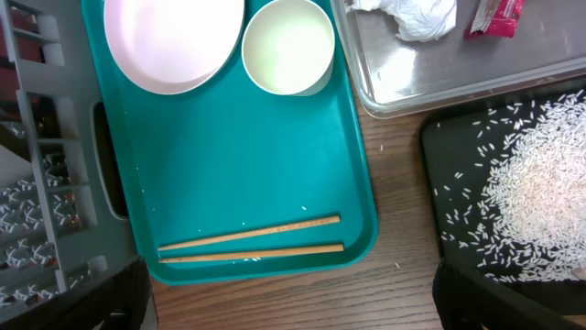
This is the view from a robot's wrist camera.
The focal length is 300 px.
If the red wrapper were pushed straight toward the white cup, which way would it move from the camera's view, right or left?

Left.

If one arm comes in from the left edge of the photo and another from the right, which arm is nearer to the tissue, right or left?

Right.

Suppose the red wrapper got nudged directly toward the white cup. Would it move to the right or left in the image?

Left.

In standard image coordinates, is the x value of the tissue greater than half the image width?

Yes.

